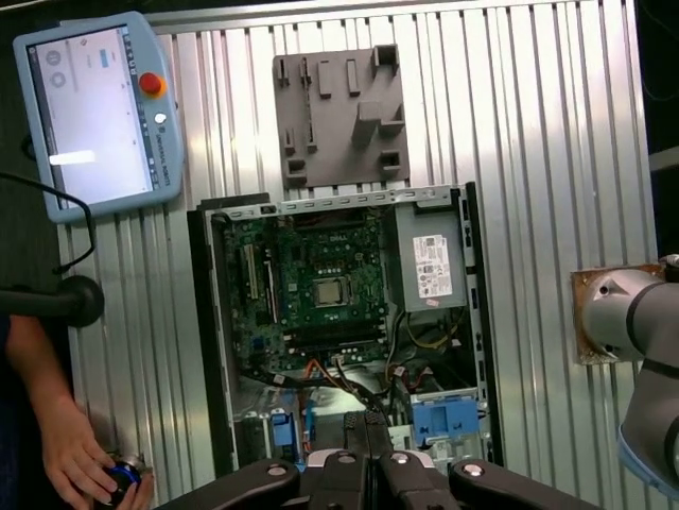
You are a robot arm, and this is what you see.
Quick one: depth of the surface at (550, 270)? 70.4 cm
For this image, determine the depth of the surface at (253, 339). 67.0 cm
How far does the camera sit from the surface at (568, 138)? 70.4 cm
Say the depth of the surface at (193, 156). 68.2 cm
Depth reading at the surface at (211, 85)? 68.6 cm
